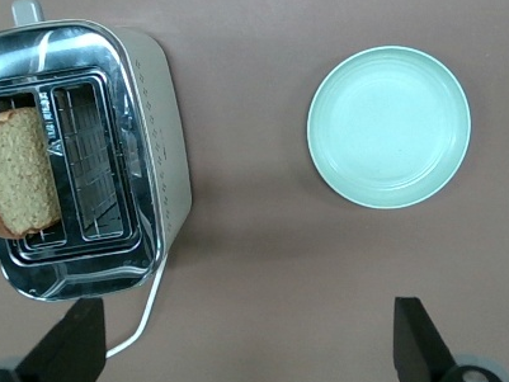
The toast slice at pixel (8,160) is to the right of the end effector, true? No.
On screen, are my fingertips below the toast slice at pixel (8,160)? Yes.
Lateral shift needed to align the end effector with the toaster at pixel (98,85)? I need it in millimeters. 147 mm left, roughly.
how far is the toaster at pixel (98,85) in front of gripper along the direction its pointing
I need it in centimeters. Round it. Approx. 26 cm.
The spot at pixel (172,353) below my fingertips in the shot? Yes.
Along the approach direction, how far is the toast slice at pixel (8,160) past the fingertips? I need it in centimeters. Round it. Approximately 24 cm.
